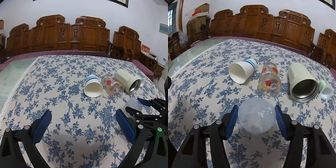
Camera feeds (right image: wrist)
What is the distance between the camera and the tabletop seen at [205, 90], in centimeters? about 22.8 cm
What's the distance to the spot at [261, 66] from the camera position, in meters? about 0.340 m
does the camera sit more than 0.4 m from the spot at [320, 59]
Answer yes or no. yes
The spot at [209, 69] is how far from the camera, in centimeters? about 31.0 cm
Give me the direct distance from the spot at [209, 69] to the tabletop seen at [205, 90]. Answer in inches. about 4.8 in
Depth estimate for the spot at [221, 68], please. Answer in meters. about 0.317 m
